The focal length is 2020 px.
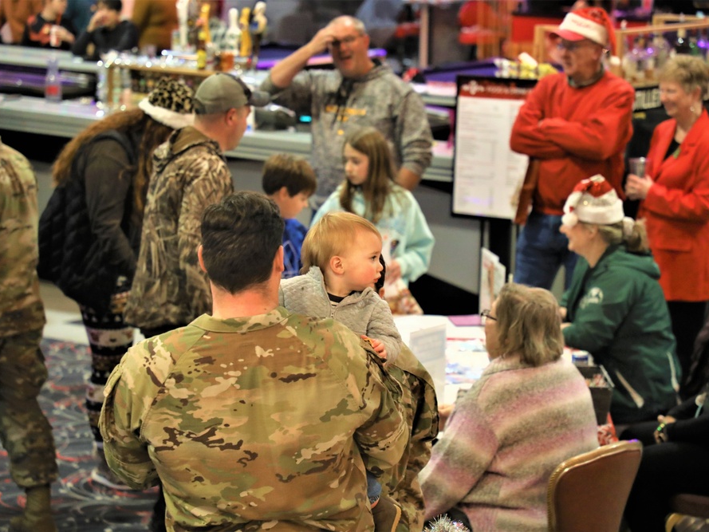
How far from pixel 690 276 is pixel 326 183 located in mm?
1737

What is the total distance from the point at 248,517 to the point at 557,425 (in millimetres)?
1964

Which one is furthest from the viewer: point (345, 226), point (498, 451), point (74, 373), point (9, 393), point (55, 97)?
point (55, 97)

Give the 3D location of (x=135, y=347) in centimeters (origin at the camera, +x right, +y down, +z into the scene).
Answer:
(-39, 15, 363)

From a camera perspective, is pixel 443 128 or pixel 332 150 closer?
pixel 332 150

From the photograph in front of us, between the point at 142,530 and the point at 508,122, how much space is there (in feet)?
11.8

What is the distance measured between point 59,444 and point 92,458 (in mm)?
312

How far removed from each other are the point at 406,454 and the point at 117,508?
3.75 metres

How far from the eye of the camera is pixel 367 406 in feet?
11.9

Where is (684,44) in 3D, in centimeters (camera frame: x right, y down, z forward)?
(182, -122, 1115)

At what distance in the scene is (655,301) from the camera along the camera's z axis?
24.1ft

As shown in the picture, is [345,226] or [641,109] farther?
[641,109]

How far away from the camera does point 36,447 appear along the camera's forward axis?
699 centimetres

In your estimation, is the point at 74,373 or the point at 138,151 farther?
the point at 74,373

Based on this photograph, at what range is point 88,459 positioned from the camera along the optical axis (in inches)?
335

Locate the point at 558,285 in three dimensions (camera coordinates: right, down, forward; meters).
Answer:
(1.05, 0.10, 10.45)

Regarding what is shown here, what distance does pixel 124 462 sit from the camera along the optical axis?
147 inches

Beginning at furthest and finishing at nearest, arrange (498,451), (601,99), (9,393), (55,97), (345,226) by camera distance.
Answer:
(55,97), (601,99), (9,393), (498,451), (345,226)

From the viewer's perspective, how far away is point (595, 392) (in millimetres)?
6376

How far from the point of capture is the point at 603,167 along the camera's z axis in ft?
29.2

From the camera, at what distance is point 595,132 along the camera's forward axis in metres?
8.58

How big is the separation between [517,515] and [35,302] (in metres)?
2.28

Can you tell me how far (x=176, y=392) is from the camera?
3485 millimetres
